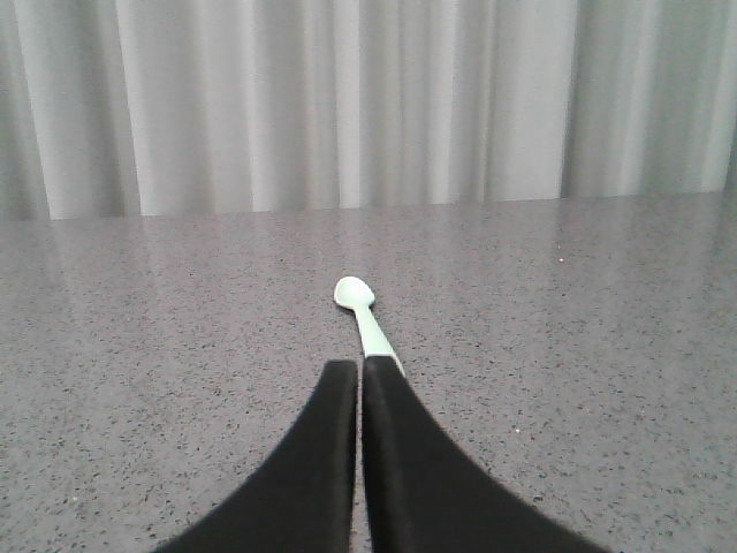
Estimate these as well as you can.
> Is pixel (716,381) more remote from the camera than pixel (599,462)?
Yep.
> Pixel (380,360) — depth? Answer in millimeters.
115
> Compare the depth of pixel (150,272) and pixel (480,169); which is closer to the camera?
pixel (150,272)
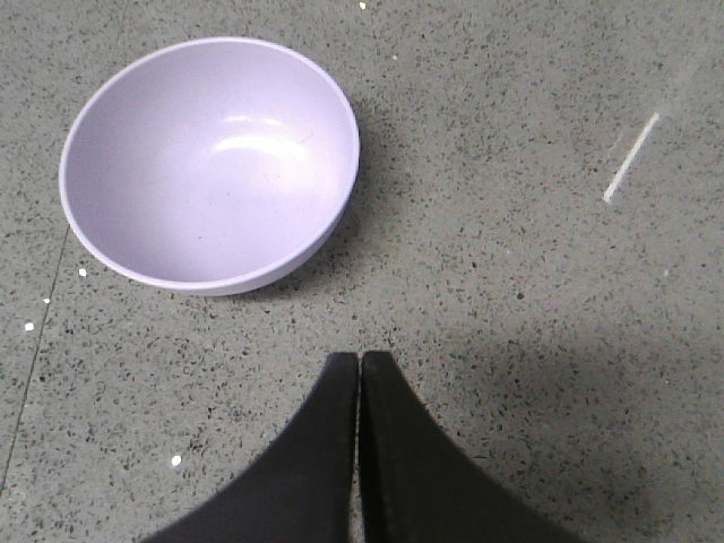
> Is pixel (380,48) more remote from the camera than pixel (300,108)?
Yep.
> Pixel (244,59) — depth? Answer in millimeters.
285
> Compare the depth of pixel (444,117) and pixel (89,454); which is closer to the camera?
pixel (89,454)
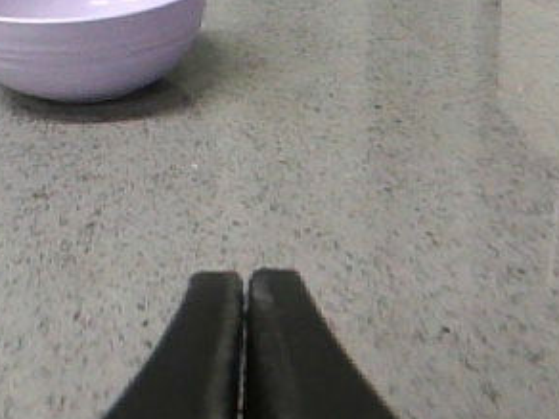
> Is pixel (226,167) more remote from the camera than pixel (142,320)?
Yep.
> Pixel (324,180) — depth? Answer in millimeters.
399
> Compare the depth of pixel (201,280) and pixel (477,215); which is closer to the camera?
pixel (201,280)
